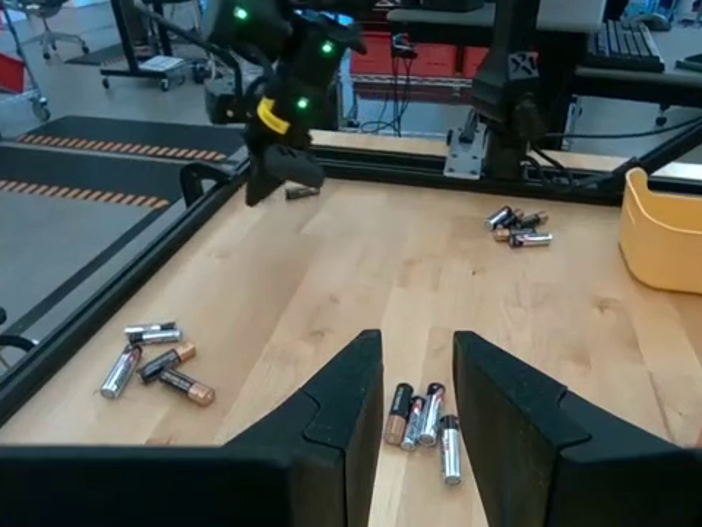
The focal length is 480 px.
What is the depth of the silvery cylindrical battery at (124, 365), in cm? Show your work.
Real size ~ 4.9 cm
Opposite edges: (106, 398), (136, 345)
Size in the image = sqrt((136 - 106)**2 + (398 - 345)**2) = 61 px
Distance from the camera = focal length * real size / size in the image = 480 * 4.9 / 61 = 38.6 cm
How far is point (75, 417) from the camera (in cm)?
35.9
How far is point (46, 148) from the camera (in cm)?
300.7
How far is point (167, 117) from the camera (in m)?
3.497
